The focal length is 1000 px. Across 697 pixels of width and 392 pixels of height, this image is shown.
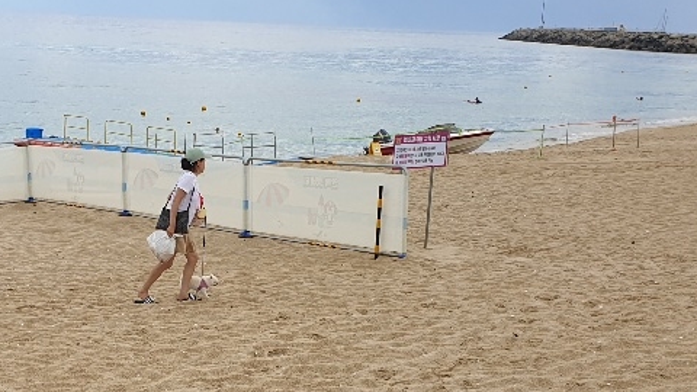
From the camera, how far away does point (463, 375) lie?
765 cm

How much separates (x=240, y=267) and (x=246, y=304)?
1.97 m

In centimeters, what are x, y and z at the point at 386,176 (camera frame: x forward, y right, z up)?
(1257, 46, 23)

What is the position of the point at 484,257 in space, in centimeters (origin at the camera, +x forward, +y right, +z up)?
(1274, 166, -78)

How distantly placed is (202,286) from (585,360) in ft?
12.9

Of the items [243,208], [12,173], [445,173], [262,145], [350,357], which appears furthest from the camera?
[262,145]

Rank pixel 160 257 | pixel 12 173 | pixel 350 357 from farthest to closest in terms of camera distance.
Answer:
pixel 12 173
pixel 160 257
pixel 350 357

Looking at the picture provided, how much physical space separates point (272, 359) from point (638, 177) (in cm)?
1453

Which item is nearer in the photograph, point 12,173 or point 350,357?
point 350,357

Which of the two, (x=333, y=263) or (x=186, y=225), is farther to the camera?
(x=333, y=263)

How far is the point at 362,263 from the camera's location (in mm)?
12265

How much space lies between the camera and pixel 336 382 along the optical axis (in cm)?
741

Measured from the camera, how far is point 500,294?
10573mm

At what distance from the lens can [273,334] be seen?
875 centimetres

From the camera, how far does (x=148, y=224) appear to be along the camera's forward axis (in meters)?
14.9

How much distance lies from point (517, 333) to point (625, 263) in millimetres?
3739

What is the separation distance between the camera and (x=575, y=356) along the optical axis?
822cm

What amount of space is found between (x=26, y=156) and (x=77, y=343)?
9.37 m

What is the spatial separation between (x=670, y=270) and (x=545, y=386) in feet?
16.0

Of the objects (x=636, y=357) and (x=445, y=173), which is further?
(x=445, y=173)

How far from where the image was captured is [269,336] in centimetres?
870

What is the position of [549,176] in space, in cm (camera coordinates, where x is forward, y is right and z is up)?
(2192, 417, 38)

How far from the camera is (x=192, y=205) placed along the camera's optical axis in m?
9.79
